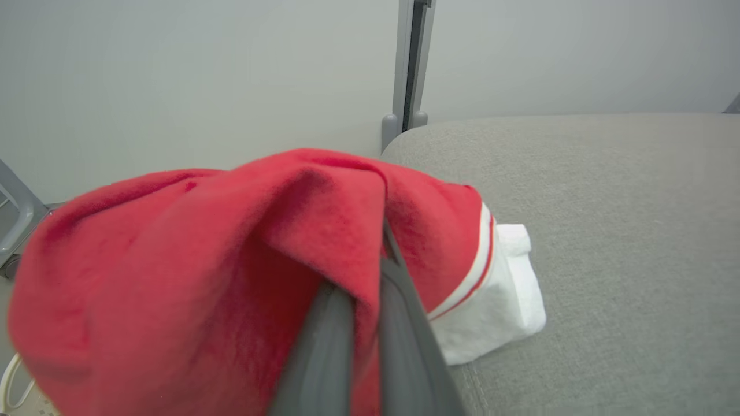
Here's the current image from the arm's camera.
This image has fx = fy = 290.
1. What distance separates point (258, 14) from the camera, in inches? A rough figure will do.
roughly 20 inches
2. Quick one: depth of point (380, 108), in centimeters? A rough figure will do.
roughly 68 centimeters
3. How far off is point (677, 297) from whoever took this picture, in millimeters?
roughly 201 millimeters
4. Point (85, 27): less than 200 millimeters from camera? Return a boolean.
false
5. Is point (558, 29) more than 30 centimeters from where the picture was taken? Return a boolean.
true
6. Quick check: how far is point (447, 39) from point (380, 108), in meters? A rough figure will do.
roughly 0.20 meters
